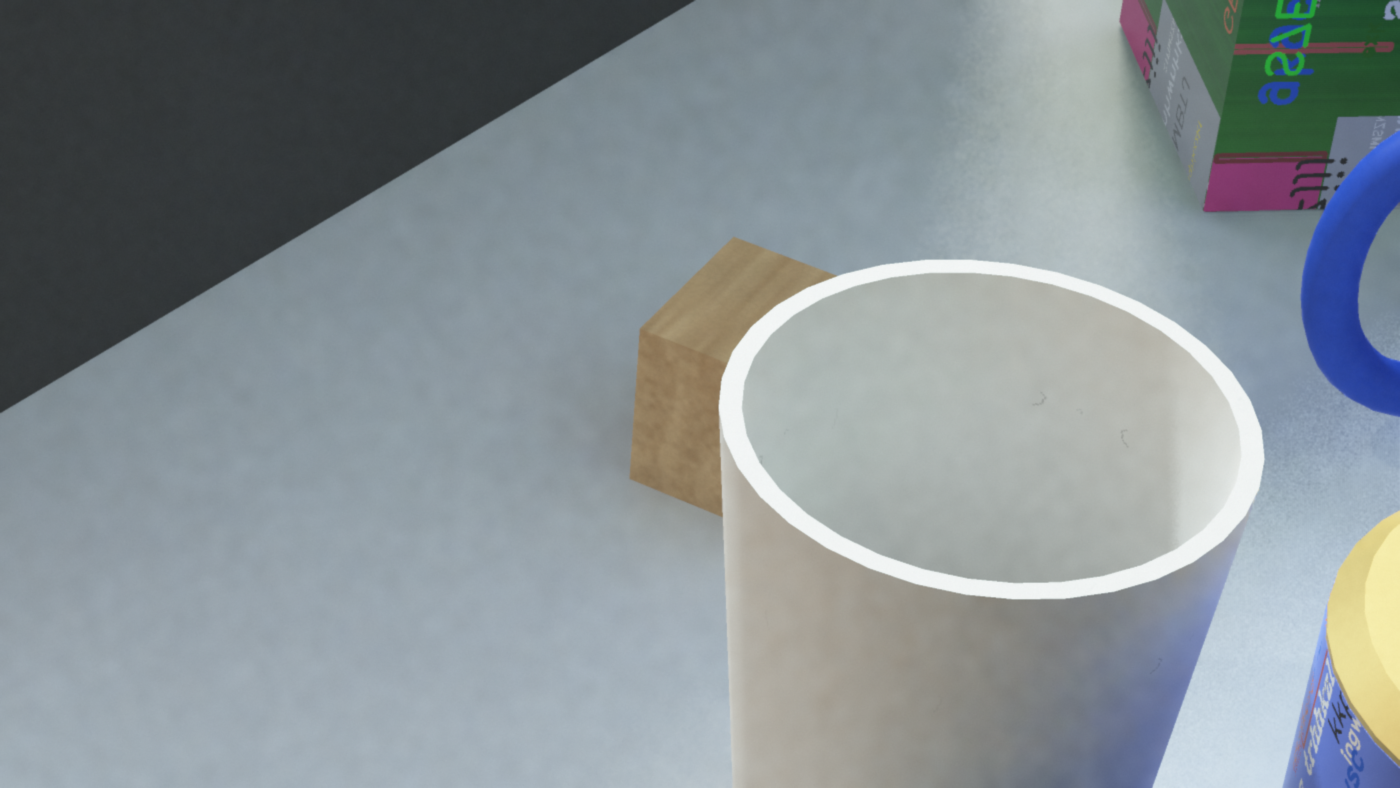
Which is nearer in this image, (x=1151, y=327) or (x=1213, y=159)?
(x=1151, y=327)

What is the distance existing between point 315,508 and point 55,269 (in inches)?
2.57

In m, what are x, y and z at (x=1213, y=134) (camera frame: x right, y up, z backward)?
(0.104, 0.053, -0.675)

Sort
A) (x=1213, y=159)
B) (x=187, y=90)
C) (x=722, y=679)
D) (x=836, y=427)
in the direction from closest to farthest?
(x=836, y=427)
(x=722, y=679)
(x=187, y=90)
(x=1213, y=159)

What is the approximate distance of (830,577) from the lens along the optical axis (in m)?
0.423

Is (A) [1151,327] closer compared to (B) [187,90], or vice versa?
(A) [1151,327]

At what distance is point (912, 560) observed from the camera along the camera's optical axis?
495mm

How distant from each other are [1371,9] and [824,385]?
0.232m

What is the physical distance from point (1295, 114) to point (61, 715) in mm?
280

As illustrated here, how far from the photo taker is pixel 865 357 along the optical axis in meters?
0.473

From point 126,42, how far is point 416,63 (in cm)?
8.6

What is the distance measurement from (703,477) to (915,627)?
0.176m

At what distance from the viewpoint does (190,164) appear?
2.032ft

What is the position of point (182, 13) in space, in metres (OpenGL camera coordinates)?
(-0.093, 0.069, -0.599)

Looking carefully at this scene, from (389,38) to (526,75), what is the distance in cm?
5.1

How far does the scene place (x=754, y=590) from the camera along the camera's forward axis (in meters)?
0.440

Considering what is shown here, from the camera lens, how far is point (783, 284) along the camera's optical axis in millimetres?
596

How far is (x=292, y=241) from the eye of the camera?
0.655 meters

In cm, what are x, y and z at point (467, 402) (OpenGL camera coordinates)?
(-4.3, -0.2, -61.8)

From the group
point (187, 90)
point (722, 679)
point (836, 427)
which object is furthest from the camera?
point (187, 90)

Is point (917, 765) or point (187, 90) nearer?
point (917, 765)

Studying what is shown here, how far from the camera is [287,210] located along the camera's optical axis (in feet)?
2.132

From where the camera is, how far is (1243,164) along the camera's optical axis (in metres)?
0.677
